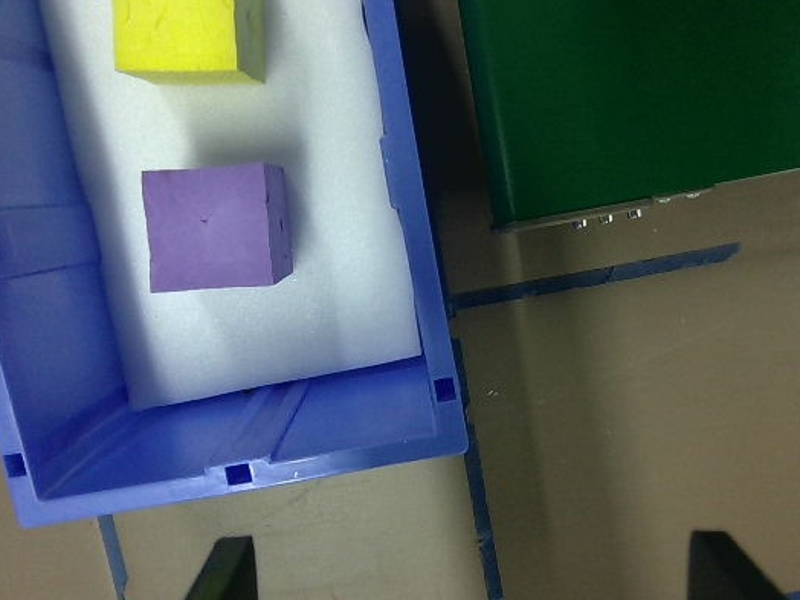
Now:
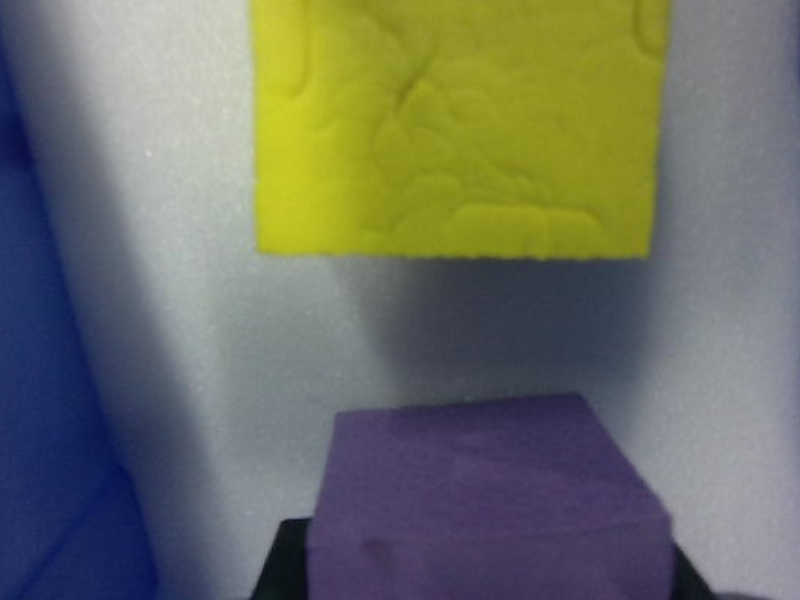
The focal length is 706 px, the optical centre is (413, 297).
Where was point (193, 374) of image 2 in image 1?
[115, 157]
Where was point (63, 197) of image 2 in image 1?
[64, 78]
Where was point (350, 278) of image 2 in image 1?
[182, 116]
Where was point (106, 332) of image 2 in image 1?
[79, 137]
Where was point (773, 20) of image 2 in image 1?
[350, 6]
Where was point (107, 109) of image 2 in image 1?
[82, 42]
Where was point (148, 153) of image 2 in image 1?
[98, 60]
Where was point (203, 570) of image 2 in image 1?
[119, 250]
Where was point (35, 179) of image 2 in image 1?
[53, 70]
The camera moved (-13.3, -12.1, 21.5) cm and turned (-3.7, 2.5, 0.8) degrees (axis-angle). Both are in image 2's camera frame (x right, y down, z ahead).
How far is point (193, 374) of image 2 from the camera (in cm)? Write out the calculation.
Same point in image 1: (115, 157)
Lens distortion: small
Without the rotation = (115, 157) rotated by (3.7, -2.5, -0.8) degrees = (71, 110)
Disparity in y = 110 - 374 = -264 px
Pixels from centre = 110 - 297 = -187 px
Depth = (focal length * move down - pixels from centre * move ahead) / disparity = (706 * (-12.1) - (-187) * 21.5) / (-264) = (-8542.6 - (-4020.5)) / (-264) = -4522.1 / (-264) = 17.1 cm
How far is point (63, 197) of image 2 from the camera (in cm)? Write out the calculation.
Same point in image 1: (64, 78)
Lens distortion: small
Without the rotation = (64, 78) rotated by (3.7, -2.5, -0.8) degrees = (13, 26)
Disparity in y = 26 - 197 = -171 px
Pixels from centre = 26 - 297 = -271 px
Depth = (focal length * move down - pixels from centre * move ahead) / disparity = (706 * (-12.1) - (-271) * 21.5) / (-171) = (-8542.6 - (-5826.5)) / (-171) = -2716.1 / (-171) = 15.9 cm
